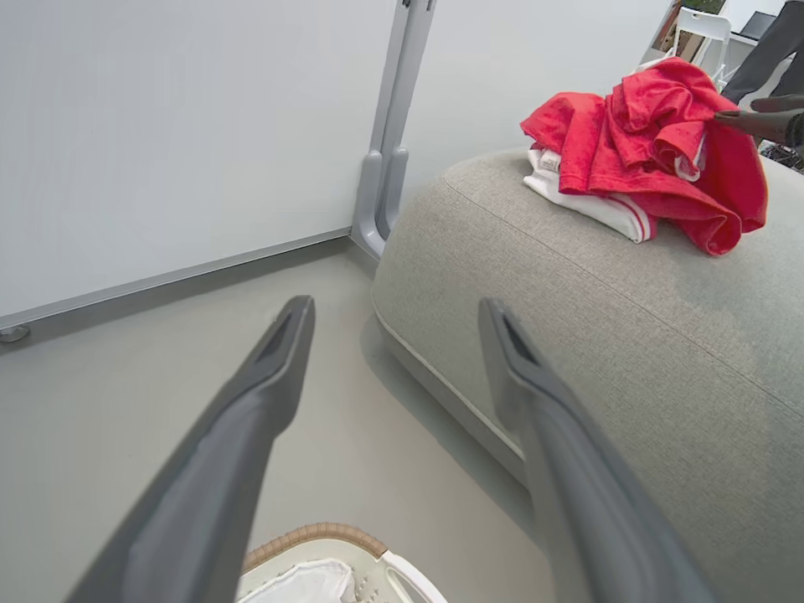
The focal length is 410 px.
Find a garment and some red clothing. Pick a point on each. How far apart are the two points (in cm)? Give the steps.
Garment: pixel (615, 210), depth ≈ 39.9 cm
Red clothing: pixel (620, 135), depth ≈ 39.0 cm
Gap across the image ≈ 7.2 cm
Depth gap = 39.9 − 39.0 = 0.9 cm
Distance = √(gap across the image² + depth gap²) = √(7.2² + 0.9²) = 7.3 cm
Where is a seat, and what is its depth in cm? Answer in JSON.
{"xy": [731, 357], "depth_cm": 32.4}
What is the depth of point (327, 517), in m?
0.467
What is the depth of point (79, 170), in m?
0.449
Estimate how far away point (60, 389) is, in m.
0.509
